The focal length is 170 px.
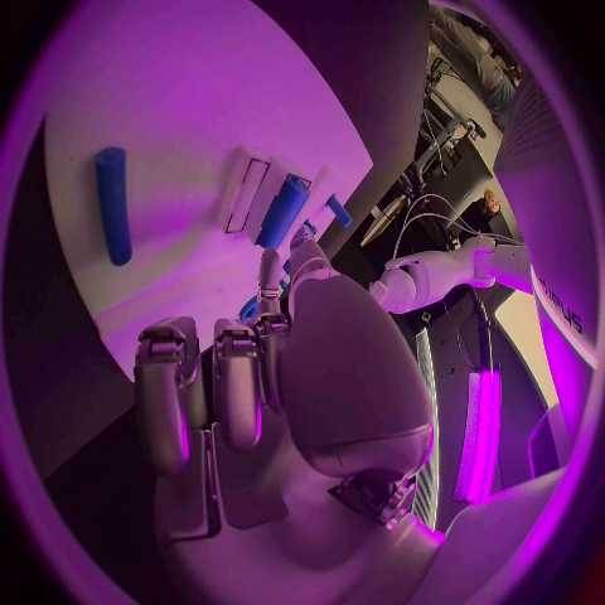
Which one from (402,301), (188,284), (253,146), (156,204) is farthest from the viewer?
(402,301)

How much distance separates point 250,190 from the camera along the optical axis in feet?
0.365

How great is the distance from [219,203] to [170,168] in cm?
4.8

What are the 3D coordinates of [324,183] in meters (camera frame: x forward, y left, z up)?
(0.196, -0.033, 0.122)

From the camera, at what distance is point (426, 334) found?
237.9 centimetres

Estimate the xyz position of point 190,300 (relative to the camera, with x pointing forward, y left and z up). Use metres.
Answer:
(0.170, 0.122, 0.002)

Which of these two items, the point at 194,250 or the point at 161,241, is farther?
the point at 194,250

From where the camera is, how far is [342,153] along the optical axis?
0.174 meters

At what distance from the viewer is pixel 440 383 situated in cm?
165.9

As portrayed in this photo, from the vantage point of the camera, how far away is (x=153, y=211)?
0.241 ft

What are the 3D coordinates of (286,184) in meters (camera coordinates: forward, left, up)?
(0.121, 0.009, 0.074)

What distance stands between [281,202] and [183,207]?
0.076 m

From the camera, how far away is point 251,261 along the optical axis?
0.221 m

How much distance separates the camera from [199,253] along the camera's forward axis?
13.4 cm

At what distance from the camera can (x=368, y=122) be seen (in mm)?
161

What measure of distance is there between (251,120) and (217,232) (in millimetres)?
80

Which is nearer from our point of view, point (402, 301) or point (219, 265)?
point (219, 265)

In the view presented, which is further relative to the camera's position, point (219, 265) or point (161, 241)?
point (219, 265)

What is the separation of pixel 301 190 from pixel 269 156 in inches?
1.37

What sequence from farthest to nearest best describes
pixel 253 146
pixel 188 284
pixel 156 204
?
pixel 188 284 > pixel 253 146 > pixel 156 204

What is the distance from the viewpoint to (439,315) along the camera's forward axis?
2328 millimetres

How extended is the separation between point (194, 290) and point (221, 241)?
2.24 inches

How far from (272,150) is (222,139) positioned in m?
0.045
